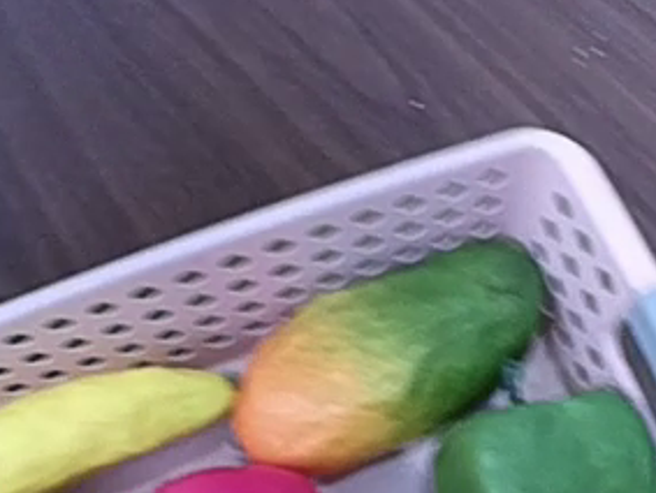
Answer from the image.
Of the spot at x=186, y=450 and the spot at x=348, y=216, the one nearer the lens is the spot at x=348, y=216.
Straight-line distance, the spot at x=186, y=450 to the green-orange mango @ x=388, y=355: 9.3 cm.
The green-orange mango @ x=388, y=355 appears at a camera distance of 24.3 cm.
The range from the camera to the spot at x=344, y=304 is 25.7 cm.
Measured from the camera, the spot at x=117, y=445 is 23.0 cm away.
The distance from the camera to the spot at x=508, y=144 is 24.7 cm.
